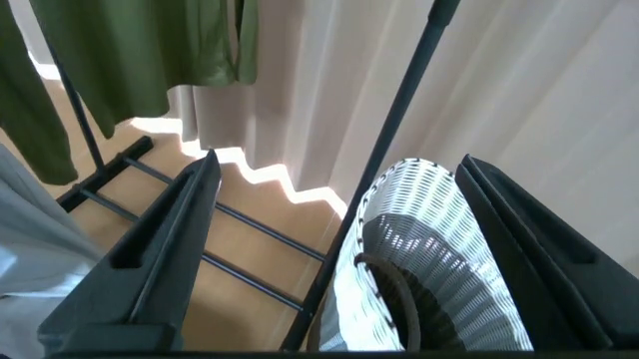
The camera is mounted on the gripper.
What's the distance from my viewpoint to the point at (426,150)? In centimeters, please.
83.4 centimeters
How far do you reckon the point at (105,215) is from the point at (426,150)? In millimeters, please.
864 millimeters
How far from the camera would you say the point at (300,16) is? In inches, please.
26.7 inches
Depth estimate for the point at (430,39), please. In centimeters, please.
36.2 centimeters
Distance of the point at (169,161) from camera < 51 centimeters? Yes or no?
No
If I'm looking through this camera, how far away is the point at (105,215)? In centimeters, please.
85.1 centimeters
